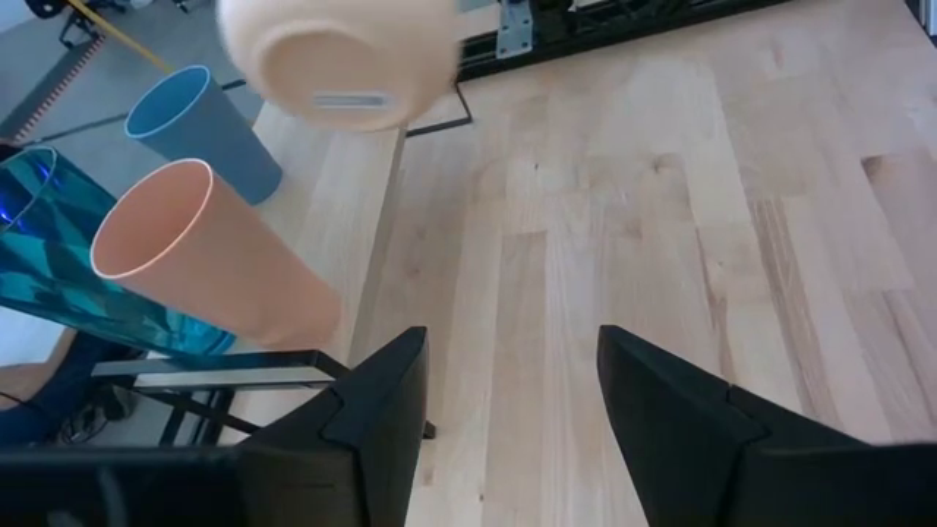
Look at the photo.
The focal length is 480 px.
Query: To point the jaws dead-on at the teal tumbler, how much should they move horizontally and vertically in the tool frame? No need to be exact. Don't use digits.
Result: left by two hundred thirty-four millimetres, then up by one millimetre
Query: How far must you still advance to be level with the teal tumbler? No need to be exact. Don't use digits.
Result: one hundred fifty millimetres
